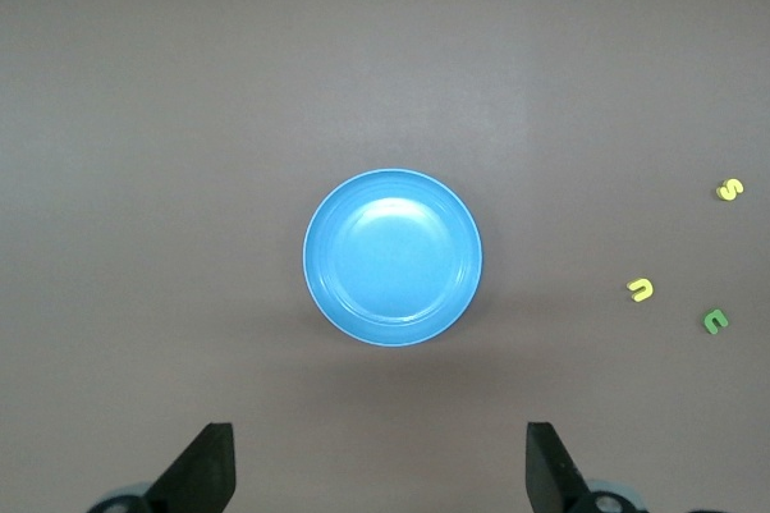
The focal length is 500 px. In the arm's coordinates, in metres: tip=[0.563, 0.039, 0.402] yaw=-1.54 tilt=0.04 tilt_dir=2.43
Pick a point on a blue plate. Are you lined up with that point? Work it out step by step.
Blue plate: at (393, 256)
Going straight down, the gripper lands at: (414, 258)
Gap right in the picture: about -0.024 m
Gap up in the picture: about 0.003 m
Picture right, in the arm's axes = (cos(yaw), sin(yaw)) = (cos(-1.54), sin(-1.54)) = (0.031, -1.000)
Picture up, in the arm's axes = (-sin(yaw), cos(yaw)) = (1.000, 0.031)
Move = gap right * picture right + gap up * picture up = -0.024 * (0.031, -1.000) + 0.003 * (1.000, 0.031) = (0.002, 0.024) m
Goal = tip + move = (0.563, 0.039) + (0.002, 0.024) = (0.565, 0.063) m
Distance to move = sqrt(0.002^2 + 0.024^2) = 0.024 m
Lined up (within 0.02 m)? 0.024 >= 0.02, so no
